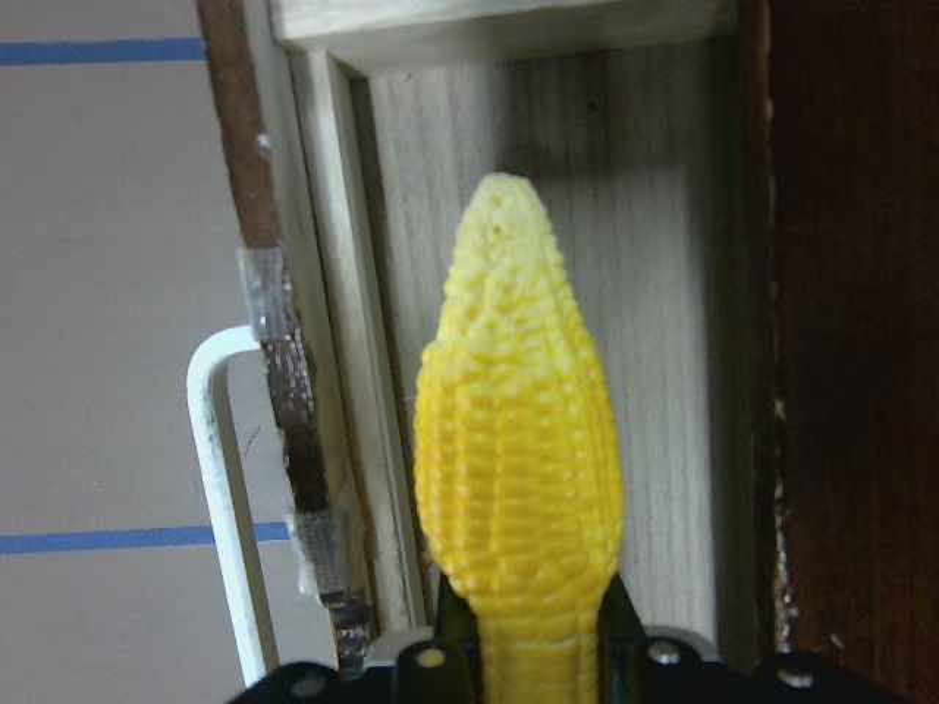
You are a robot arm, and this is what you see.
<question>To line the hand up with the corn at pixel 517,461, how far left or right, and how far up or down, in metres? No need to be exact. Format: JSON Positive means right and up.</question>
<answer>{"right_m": 0.00, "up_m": 0.04}</answer>
